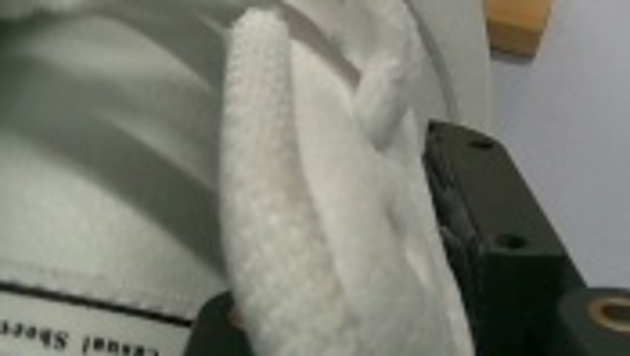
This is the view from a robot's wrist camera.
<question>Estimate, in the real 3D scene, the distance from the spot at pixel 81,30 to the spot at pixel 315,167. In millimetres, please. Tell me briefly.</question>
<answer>roughly 53 millimeters</answer>
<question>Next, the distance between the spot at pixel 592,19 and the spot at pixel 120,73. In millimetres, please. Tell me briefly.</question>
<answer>Just about 146 millimeters.</answer>
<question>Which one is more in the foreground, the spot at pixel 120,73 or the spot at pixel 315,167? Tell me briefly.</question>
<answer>The spot at pixel 315,167 is in front.</answer>
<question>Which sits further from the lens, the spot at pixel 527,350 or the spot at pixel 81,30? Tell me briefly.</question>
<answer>The spot at pixel 81,30, I'd say.</answer>
